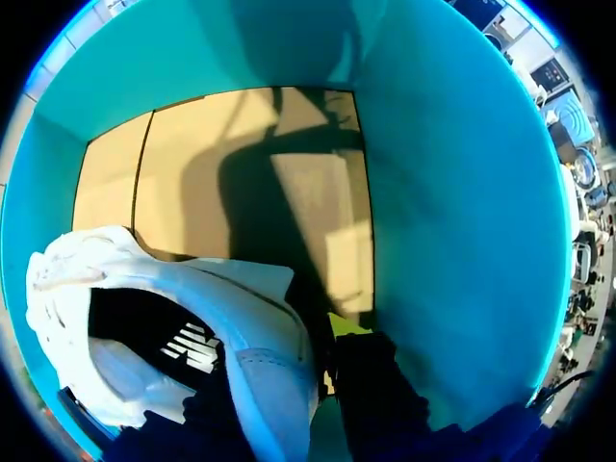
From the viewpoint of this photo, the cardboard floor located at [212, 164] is 146 millimetres away.
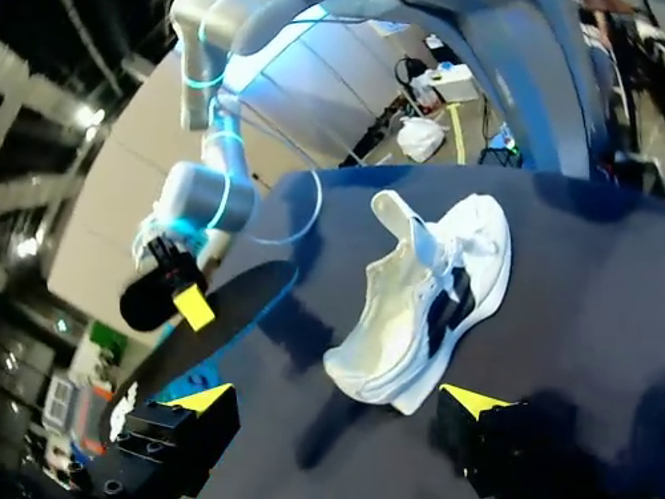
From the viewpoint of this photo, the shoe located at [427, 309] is 244 millimetres away.
